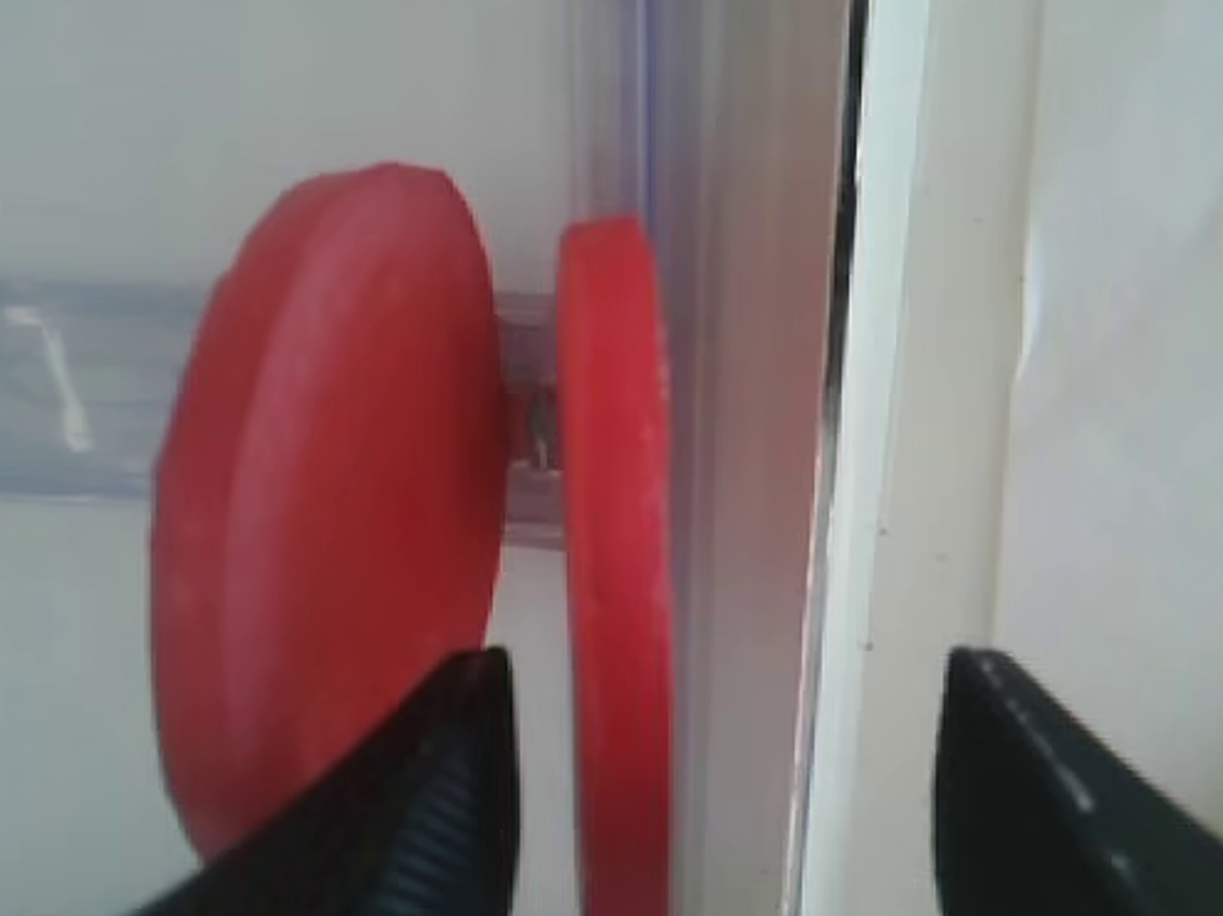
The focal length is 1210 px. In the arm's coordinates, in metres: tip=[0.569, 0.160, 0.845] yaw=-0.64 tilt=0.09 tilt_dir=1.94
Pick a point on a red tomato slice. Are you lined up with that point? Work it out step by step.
Red tomato slice: pixel (607, 305)
Spot straight below the gripper: (752, 475)
Gap right in the image ≈ -0.010 m
Gap up in the image ≈ 0.041 m
Image right, in the arm's axes = (cos(yaw), sin(yaw)) = (cos(-0.64), sin(-0.64)) = (0.802, -0.597)
Image up, in the arm's axes = (-sin(yaw), cos(yaw)) = (0.597, 0.802)
Move = gap right × image right + gap up × image up = -0.010 × (0.802, -0.597) + 0.041 × (0.597, 0.802) = (0.016, 0.039) m
Target = tip + move = (0.569, 0.160) + (0.016, 0.039) = (0.585, 0.199) m
Distance to move = √(0.016² + 0.039²) = 0.042 m
Lined up (within 0.02 m)? 0.042 ≥ 0.02, so no
